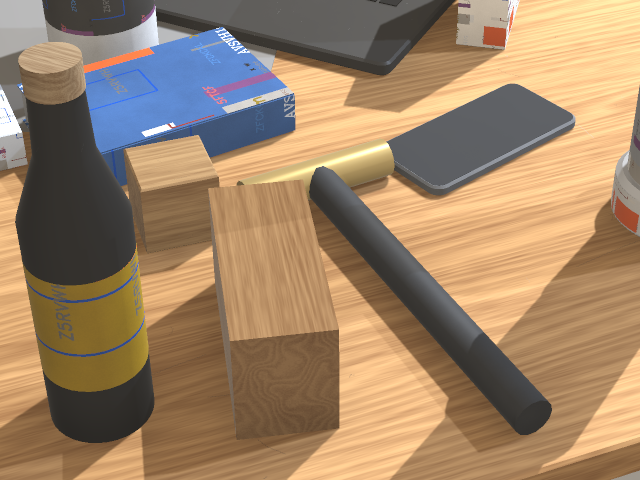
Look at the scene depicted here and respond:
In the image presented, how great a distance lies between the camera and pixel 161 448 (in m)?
0.758

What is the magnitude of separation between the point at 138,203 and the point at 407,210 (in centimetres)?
18.5

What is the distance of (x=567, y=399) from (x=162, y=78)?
0.406 m

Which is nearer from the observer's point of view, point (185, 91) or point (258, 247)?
point (258, 247)

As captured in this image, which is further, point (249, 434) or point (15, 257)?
point (15, 257)

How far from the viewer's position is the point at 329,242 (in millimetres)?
905

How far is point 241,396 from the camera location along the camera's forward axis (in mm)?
742

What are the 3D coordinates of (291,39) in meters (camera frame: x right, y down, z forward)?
(-0.023, -0.162, 1.096)

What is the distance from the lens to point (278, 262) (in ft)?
2.523

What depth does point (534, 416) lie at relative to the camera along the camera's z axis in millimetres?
755

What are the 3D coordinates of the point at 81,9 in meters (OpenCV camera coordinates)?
(-0.182, -0.176, 1.033)

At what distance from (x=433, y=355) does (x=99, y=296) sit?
0.722ft

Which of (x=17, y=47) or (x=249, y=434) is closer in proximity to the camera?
(x=249, y=434)

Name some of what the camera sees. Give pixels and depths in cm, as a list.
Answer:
- block [274,310]: 73.6 cm
- hammer [412,277]: 83.6 cm

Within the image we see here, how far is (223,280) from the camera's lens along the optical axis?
2.482ft

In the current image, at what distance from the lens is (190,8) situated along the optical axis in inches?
44.88

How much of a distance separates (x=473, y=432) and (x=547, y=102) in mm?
348

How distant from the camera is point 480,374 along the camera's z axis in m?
0.774
